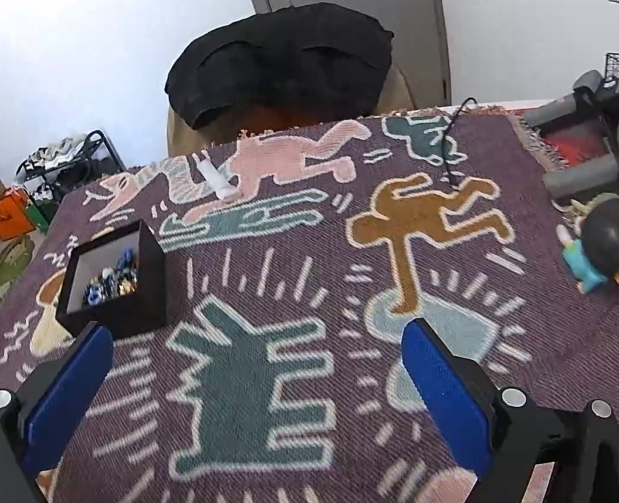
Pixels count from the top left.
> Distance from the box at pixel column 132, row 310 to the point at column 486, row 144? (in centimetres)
47.8 cm
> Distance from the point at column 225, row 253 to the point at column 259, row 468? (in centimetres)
24.3 cm
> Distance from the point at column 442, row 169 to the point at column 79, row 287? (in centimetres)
46.4 cm
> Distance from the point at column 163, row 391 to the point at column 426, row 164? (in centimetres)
39.5 cm
